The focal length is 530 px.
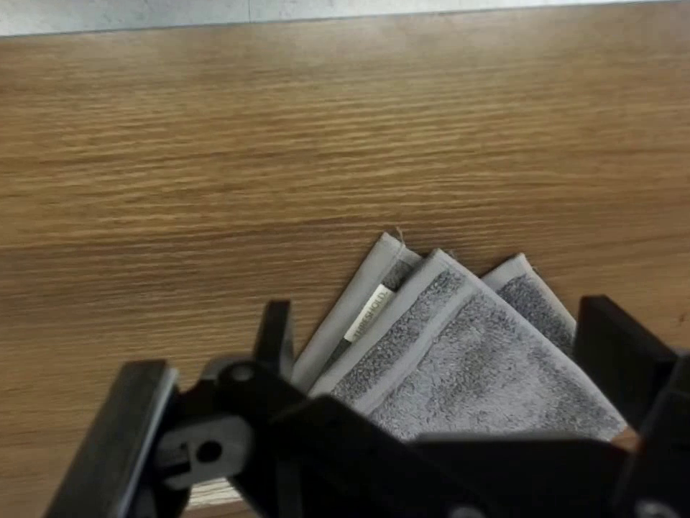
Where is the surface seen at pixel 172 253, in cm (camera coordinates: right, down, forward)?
(-10.1, -0.3, 31.1)

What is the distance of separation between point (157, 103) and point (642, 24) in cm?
28.7

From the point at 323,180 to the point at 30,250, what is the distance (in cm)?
17.2

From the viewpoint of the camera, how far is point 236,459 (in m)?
0.115

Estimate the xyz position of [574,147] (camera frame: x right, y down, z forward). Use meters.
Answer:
(0.142, -0.069, 0.326)

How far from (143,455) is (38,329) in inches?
10.54

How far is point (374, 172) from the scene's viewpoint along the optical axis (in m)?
0.315

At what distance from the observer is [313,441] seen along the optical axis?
0.282 ft

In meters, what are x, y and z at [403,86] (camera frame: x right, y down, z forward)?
(0.034, -0.100, 0.306)

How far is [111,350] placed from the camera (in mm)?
320

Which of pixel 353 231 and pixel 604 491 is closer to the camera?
pixel 604 491

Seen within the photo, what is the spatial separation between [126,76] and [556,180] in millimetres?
259

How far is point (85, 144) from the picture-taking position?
0.294m

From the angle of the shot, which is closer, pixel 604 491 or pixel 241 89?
pixel 604 491

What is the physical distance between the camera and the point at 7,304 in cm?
30.8

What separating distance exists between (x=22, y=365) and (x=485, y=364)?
0.281 meters

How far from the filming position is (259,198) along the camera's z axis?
31.1cm

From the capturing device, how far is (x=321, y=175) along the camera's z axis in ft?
1.024

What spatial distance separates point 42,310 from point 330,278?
6.67 inches

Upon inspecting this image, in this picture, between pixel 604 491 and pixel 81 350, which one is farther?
pixel 81 350

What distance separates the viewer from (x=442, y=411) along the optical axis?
33.3cm
